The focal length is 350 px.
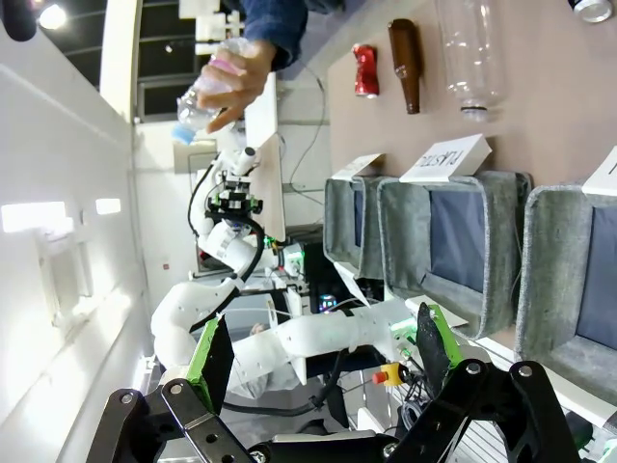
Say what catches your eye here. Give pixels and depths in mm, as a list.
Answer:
- CAN basket [564,261]: 337 mm
- red can [365,68]: 752 mm

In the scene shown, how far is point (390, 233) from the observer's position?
66.4 centimetres

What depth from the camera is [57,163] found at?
94.20 inches

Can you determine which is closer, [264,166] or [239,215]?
[239,215]

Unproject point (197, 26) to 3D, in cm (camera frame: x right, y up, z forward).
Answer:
(-153.5, 292.7, 409.9)

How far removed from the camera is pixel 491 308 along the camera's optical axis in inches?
16.02

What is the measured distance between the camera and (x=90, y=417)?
2163 mm

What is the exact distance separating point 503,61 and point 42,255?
2746mm

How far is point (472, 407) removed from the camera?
0.086 m

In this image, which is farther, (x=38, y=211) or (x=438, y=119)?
(x=38, y=211)

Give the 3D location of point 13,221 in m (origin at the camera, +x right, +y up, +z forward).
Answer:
(-1.855, 0.104, 1.660)

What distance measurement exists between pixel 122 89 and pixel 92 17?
1770 millimetres

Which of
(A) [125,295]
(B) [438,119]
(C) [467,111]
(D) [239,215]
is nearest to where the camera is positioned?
(C) [467,111]

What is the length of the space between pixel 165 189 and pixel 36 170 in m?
3.472

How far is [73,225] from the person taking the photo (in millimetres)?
2678

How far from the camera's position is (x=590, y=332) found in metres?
0.316

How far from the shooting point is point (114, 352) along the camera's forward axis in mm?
3148

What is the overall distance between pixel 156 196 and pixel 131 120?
1.342 meters
